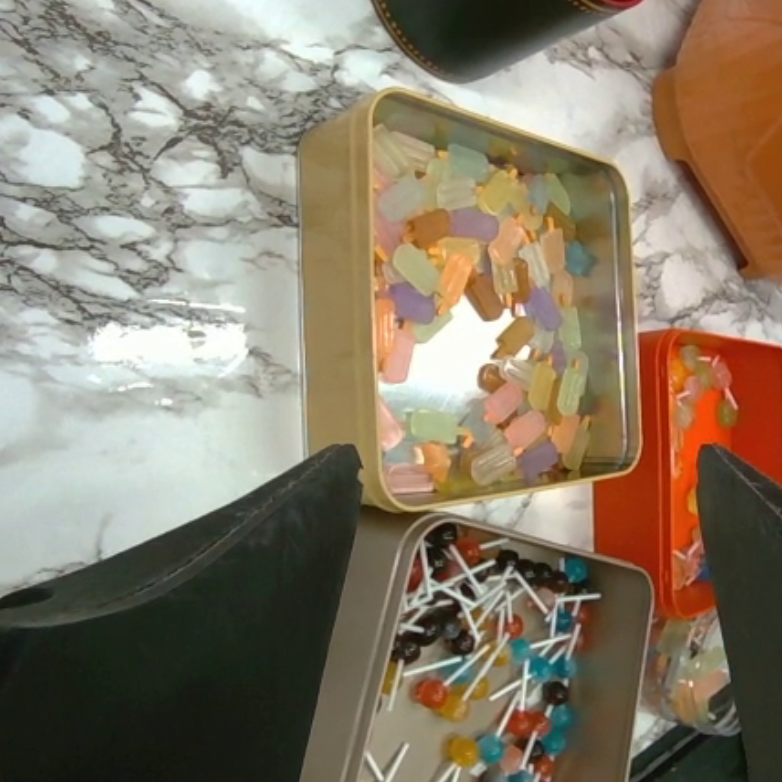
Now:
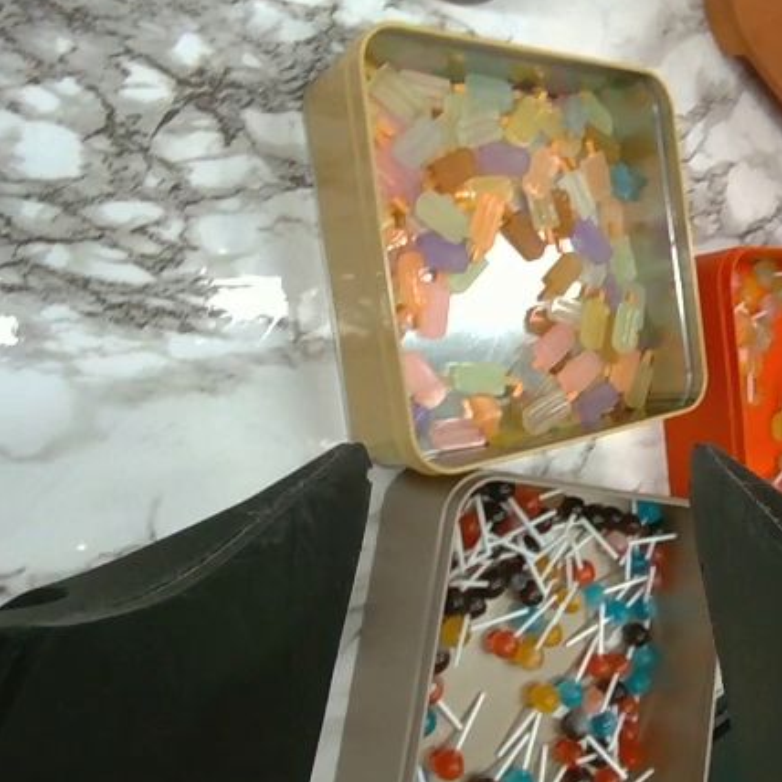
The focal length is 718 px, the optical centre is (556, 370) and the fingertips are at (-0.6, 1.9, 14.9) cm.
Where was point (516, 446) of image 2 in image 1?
[462, 494]
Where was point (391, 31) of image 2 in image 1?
[394, 96]
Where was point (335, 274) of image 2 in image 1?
[308, 311]
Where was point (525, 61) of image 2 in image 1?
[502, 138]
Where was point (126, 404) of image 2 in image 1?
[91, 416]
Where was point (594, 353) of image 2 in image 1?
[540, 413]
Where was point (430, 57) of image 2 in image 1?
[419, 123]
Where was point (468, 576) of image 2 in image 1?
[406, 620]
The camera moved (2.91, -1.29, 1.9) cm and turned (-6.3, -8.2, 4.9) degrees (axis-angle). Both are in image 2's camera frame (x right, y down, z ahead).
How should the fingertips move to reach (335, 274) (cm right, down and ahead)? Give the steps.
In image 1: (308, 311)
Lens distortion: small
Corrected for the turn = (308, 311) rotated by (6.3, 8.2, -4.9) degrees = (409, 251)
Shift in x = 409 − 335 = 74 px
Pixels from centre = 409 − 556 = -147 px
Depth = (focal length × move right − pixels from centre × move ahead) ÷ shift = (718 × 2.91 − (-147) × 1.9) ÷ 74 = (2089.38 − (-279.3)) ÷ 74 = 2368.68 ÷ 74 = 32.0 cm
Right of the camera = (x − centre x) × depth ÷ focal length = (335 − 556) × 32.0 ÷ 718 = -9.8 cm
Down from the camera = (y − centre y) × depth ÷ focal length = (274 − 370) × 32.0 ÷ 718 = -4.3 cm
Offset = (right, down, depth) − fingertips = (-9.8, -4.3, 32.0) − (-0.6, 1.9, 14.9) = (-9.2, -6.2, 17.1) cm
Between the fingers? no
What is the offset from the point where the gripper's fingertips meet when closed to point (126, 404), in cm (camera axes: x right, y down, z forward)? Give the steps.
In image 1: (91, 416)
Lens distortion: small
Corrected for the turn = (91, 416) rotated by (6.3, 8.2, -4.9) degrees = (228, 369)
Shift in x = 228 − 126 = 102 px
Pixels from centre = 228 − 556 = -328 px
Depth = (focal length × move right − pixels from centre × move ahead) ÷ shift = (718 × 2.91 − (-328) × 1.9) ÷ 102 = (2089.38 − (-623.2)) ÷ 102 = 2712.58 ÷ 102 = 26.6 cm
Right of the camera ≈ -16.1 cm
Down from the camera ≈ 1.3 cm
Offset = (right, down, depth) − fingertips = (-16.1, 1.3, 26.6) − (-0.6, 1.9, 14.9) = (-15.5, -0.6, 11.7) cm
Between the fingers? no
